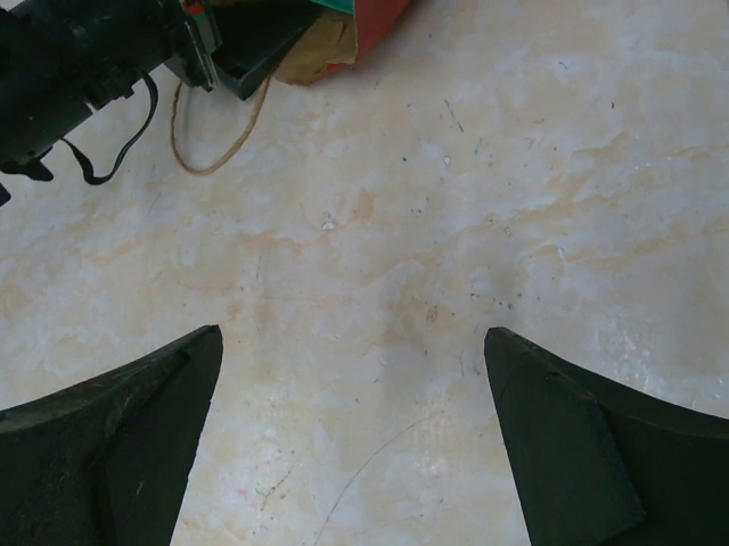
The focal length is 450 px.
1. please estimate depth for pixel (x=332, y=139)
29.4 cm
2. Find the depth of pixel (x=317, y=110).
30.0 cm
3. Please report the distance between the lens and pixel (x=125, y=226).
34.1 cm
